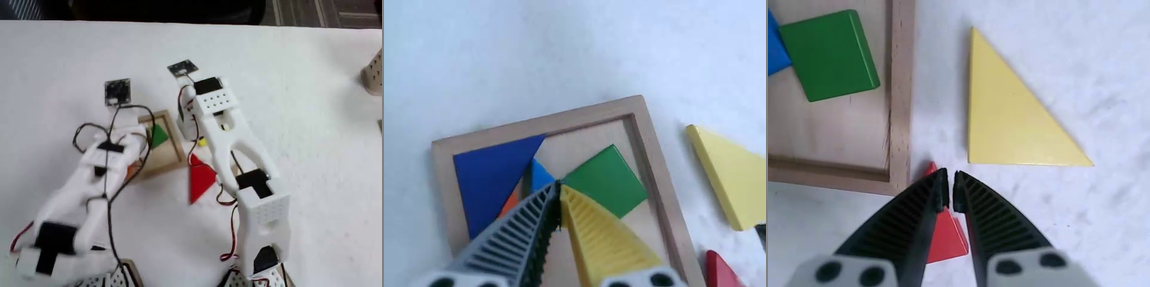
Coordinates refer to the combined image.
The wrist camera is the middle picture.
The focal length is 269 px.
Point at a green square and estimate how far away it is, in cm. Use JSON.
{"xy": [606, 179], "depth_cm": 14.8}
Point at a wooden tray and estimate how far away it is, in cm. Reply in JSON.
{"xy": [563, 118], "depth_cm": 15.2}
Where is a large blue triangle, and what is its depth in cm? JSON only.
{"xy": [490, 172], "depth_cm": 13.9}
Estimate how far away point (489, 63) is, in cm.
15.9
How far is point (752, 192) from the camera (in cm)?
16.4
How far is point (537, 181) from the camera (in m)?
0.14
